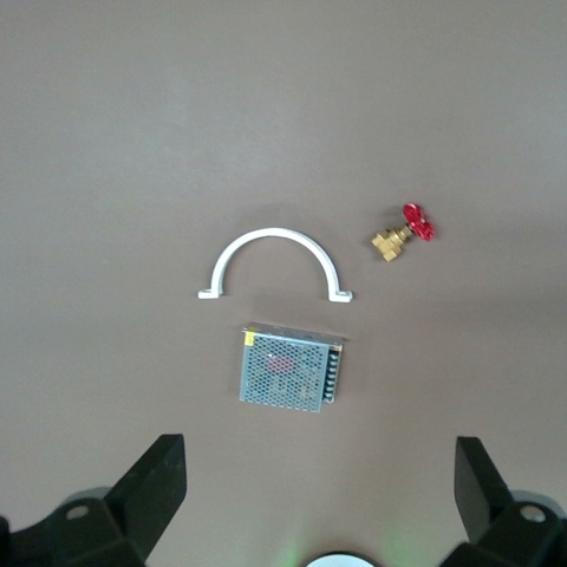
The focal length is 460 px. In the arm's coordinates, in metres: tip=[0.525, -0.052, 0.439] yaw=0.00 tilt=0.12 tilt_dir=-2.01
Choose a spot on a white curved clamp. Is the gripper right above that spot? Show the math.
White curved clamp: at (338, 295)
Where the gripper would land: (357, 270)
Gap right in the image ≈ -0.025 m
Gap up in the image ≈ -0.029 m
Image right, in the arm's axes = (cos(yaw), sin(yaw)) = (cos(0.00), sin(0.00)) = (1.000, 0.000)
Image up, in the arm's axes = (-sin(yaw), cos(yaw)) = (0.000, 1.000)
Move = gap right × image right + gap up × image up = -0.025 × (1.000, 0.000) + (-0.029) × (0.000, 1.000) = (-0.025, -0.029) m
Target = tip + move = (0.525, -0.052) + (-0.025, -0.029) = (0.500, -0.081) m
Distance to move = √((-0.025)² + (-0.029)²) = 0.038 m
Lined up (within 0.02 m)? 0.038 ≥ 0.02, so no
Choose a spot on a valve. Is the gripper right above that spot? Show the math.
Valve: at (388, 241)
Where the gripper would land: (357, 270)
Gap right in the image ≈ 0.039 m
Gap up in the image ≈ 0.040 m
Image right, in the arm's axes = (cos(yaw), sin(yaw)) = (cos(0.00), sin(0.00)) = (1.000, 0.000)
Image up, in the arm's axes = (-sin(yaw), cos(yaw)) = (0.000, 1.000)
Move = gap right × image right + gap up × image up = 0.039 × (1.000, 0.000) + 0.040 × (0.000, 1.000) = (0.039, 0.040) m
Target = tip + move = (0.525, -0.052) + (0.039, 0.040) = (0.564, -0.012) m
Distance to move = √(0.039² + 0.040²) = 0.056 m
Lined up (within 0.02 m)? 0.056 ≥ 0.02, so no
